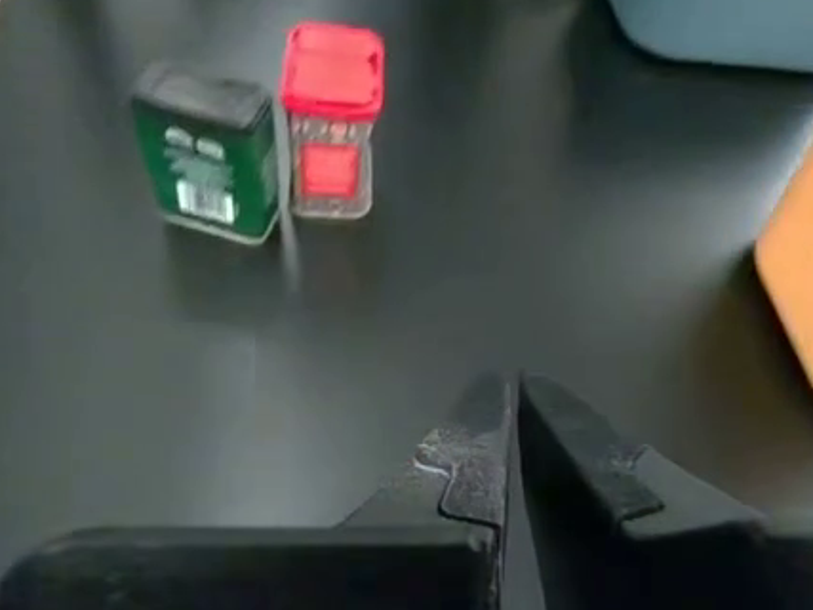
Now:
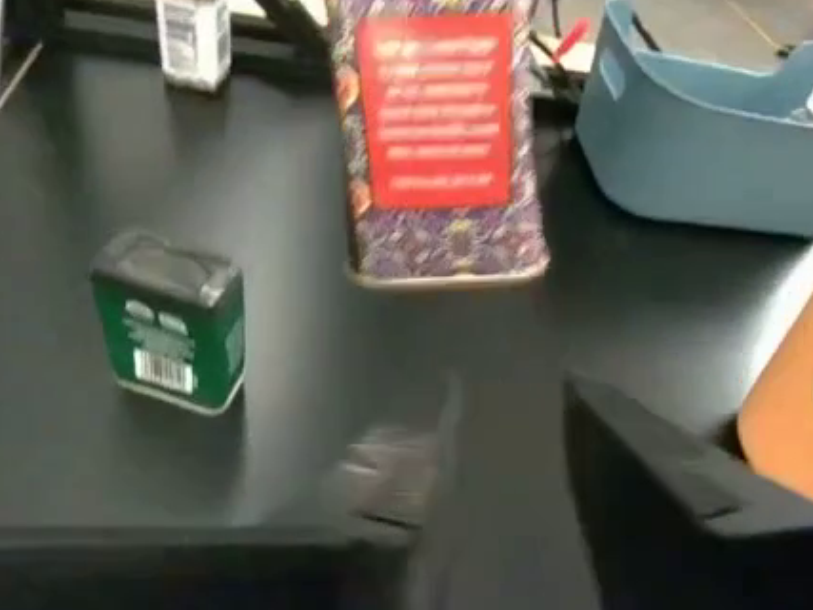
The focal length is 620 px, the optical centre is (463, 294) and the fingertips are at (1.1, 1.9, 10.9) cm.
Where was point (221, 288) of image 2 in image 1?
[253, 110]
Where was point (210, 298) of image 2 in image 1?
[243, 118]
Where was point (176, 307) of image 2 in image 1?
[212, 131]
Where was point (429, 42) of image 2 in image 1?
out of view
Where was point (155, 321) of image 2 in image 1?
[193, 148]
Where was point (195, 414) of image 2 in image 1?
[237, 245]
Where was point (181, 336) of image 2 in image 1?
[219, 162]
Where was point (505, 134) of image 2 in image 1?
out of view
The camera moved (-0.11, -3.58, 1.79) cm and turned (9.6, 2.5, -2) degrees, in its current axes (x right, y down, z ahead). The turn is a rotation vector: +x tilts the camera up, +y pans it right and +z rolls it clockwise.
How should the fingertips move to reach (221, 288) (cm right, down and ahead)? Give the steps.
Match in image 1: (253, 110)
Lens distortion: small
Without the rotation = (253, 110) rotated by (-9.6, -2.5, 2) degrees = (235, 209)
Disparity in y = 209 - 288 = -79 px
Pixels from centre = 209 - 294 = -85 px
Depth = (focal length * move down - pixels from centre * move ahead) / disparity = (620 * (-3.58) - (-85) * 1.79) / (-79) = (-2219.6 - (-152.15)) / (-79) = -2067.45 / (-79) = 26.2 cm
Right of the camera = (x - centre x) * depth / focal length = (221 - 463) * 26.2 / 620 = -10.2 cm
Down from the camera = (y - centre y) * depth / focal length = (288 - 294) * 26.2 / 620 = -0.3 cm
Offset = (right, down, depth) - fingertips = (-10.2, -0.3, 26.2) - (1.1, 1.9, 10.9) = (-11.3, -2.2, 15.3) cm
If I closed now, would that point be between the fingertips? no
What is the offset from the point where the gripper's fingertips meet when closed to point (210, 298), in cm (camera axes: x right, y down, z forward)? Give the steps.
Match in image 1: (243, 118)
Lens distortion: small
Without the rotation = (243, 118) rotated by (-9.6, -2.5, 2) degrees = (224, 216)
Disparity in y = 216 - 298 = -82 px
Pixels from centre = 216 - 294 = -78 px
Depth = (focal length * move down - pixels from centre * move ahead) / disparity = (620 * (-3.58) - (-78) * 1.79) / (-82) = (-2219.6 - (-139.62)) / (-82) = -2079.98 / (-82) = 25.4 cm
Right of the camera = (x - centre x) * depth / focal length = (210 - 463) * 25.4 / 620 = -10.4 cm
Down from the camera = (y - centre y) * depth / focal length = (298 - 294) * 25.4 / 620 = 0.2 cm
Offset = (right, down, depth) - fingertips = (-10.4, 0.2, 25.4) - (1.1, 1.9, 10.9) = (-11.5, -1.7, 14.5) cm
If I closed now, would that point be between the fingertips? no
